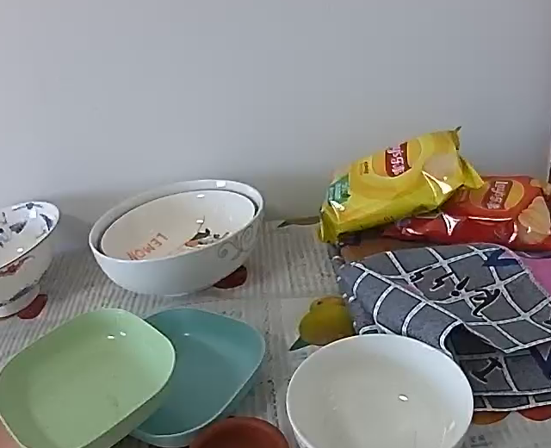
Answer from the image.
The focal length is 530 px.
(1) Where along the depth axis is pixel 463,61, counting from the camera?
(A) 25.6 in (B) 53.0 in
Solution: (A) 25.6 in
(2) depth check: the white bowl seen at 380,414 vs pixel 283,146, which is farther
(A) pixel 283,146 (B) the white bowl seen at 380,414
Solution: (A) pixel 283,146
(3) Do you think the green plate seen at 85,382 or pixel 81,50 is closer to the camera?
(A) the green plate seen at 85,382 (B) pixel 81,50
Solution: (A) the green plate seen at 85,382
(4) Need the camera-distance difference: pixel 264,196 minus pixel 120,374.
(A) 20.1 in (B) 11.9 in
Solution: (B) 11.9 in
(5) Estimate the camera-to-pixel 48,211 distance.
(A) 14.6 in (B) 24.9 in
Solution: (B) 24.9 in
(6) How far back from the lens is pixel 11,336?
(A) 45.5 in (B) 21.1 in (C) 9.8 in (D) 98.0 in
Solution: (B) 21.1 in
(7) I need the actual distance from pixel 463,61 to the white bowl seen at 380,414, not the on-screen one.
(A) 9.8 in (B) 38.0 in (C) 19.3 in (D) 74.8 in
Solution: (C) 19.3 in
